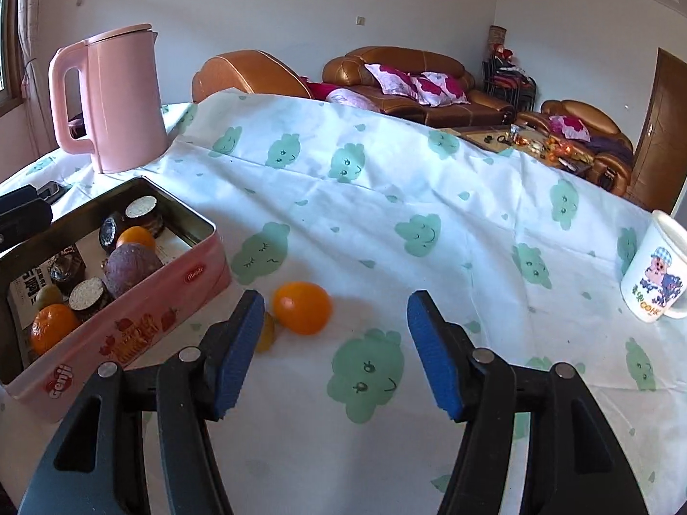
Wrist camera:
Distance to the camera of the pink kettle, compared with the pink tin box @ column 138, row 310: farther.
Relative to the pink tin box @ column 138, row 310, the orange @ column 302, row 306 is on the right in the image.
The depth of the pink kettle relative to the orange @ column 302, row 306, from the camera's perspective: farther.
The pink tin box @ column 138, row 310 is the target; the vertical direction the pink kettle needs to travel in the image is down.
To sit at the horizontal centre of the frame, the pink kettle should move right.
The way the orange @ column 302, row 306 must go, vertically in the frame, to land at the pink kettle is up.
